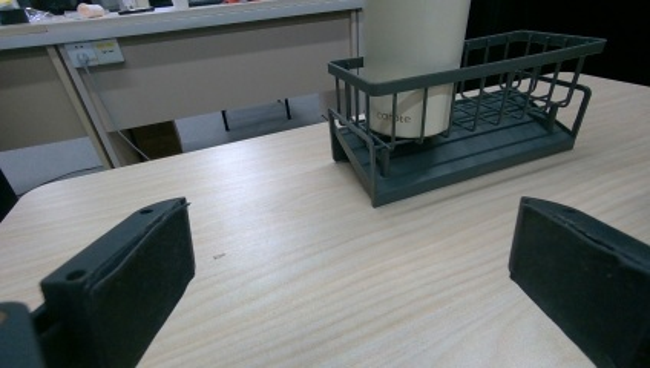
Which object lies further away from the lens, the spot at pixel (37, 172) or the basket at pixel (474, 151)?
The more distant is the spot at pixel (37, 172).
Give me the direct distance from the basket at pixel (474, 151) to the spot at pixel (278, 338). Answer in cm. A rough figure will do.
Just about 24 cm.
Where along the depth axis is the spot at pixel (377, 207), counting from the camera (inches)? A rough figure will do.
The spot at pixel (377, 207) sits about 11 in away.
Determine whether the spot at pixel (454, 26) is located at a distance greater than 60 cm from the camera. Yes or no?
no
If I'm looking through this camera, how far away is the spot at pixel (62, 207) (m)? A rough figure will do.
It's roughly 0.32 m from the lens.
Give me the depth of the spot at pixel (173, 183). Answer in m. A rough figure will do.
About 0.35 m from the camera.
